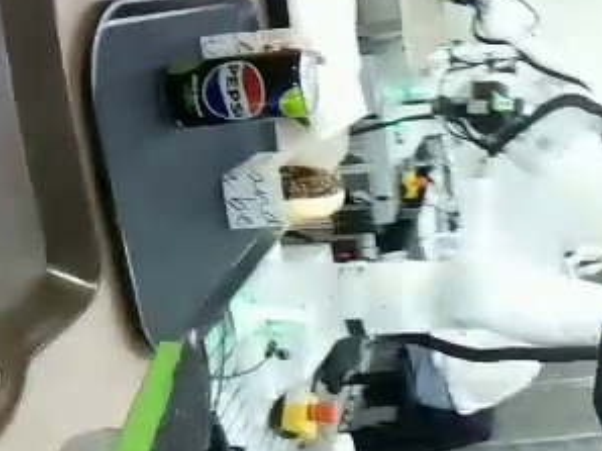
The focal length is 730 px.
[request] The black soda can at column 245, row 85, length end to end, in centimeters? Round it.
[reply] 12 centimeters
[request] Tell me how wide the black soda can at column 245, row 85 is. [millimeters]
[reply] 50 millimeters
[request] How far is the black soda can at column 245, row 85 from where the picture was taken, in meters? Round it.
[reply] 0.53 meters
